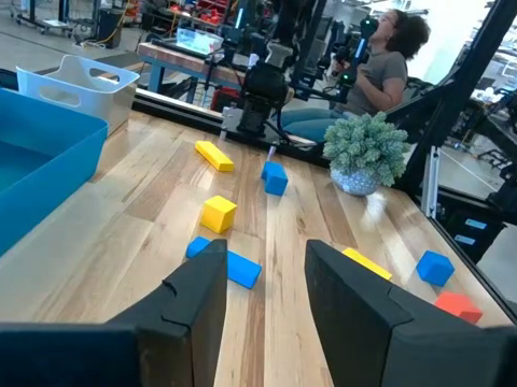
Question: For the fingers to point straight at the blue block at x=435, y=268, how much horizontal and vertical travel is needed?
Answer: 23.7 cm right, then 18.0 cm down

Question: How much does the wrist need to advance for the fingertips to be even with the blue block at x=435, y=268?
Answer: 28.7 cm

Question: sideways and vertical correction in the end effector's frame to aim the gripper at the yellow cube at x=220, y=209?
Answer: 3.5 cm left, then 9.8 cm down

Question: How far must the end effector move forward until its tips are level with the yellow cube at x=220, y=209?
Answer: 28.3 cm

